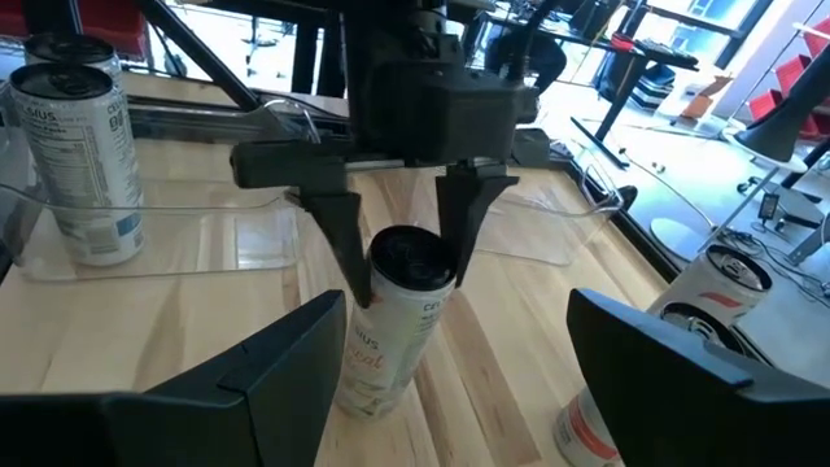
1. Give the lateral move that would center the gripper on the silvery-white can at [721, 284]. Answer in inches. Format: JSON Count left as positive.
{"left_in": -9.2}
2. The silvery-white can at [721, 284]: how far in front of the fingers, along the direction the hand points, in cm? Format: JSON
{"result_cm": 20.8}
